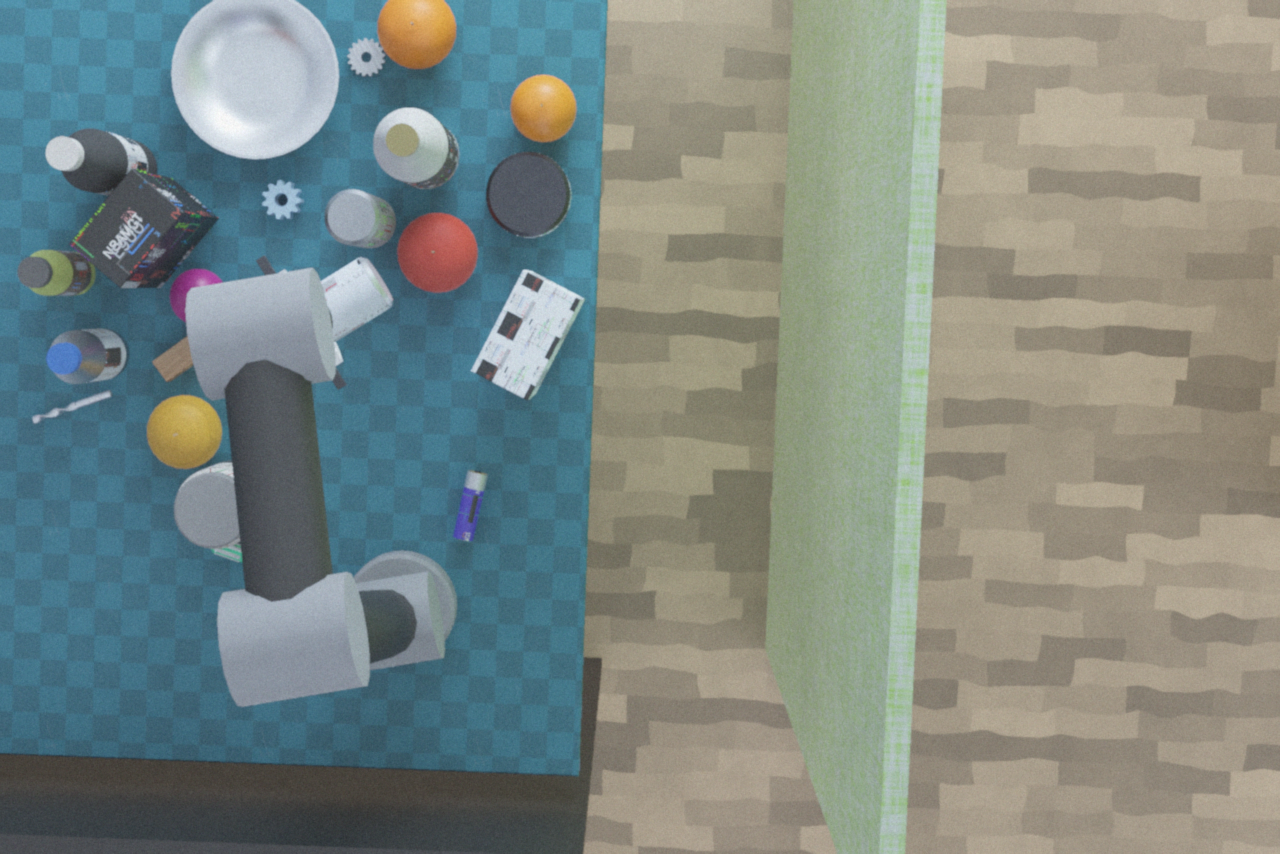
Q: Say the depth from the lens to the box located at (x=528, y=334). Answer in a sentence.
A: The box located at (x=528, y=334) appears at a camera distance of 6.2 ft.
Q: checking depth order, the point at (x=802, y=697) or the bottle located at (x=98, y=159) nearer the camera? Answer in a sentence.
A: Comparing how far the point at (x=802, y=697) and the bottle located at (x=98, y=159) are from the camera, the nearer is the bottle located at (x=98, y=159).
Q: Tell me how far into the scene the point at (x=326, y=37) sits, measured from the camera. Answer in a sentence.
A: The camera is separated from the point at (x=326, y=37) by 6.5 ft.
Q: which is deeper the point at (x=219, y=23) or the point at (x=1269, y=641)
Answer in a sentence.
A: Between the point at (x=219, y=23) and the point at (x=1269, y=641), the object deeper in the scene is the point at (x=1269, y=641).
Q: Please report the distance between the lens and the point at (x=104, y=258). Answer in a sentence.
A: The distance from the camera to the point at (x=104, y=258) is 6.2 ft.
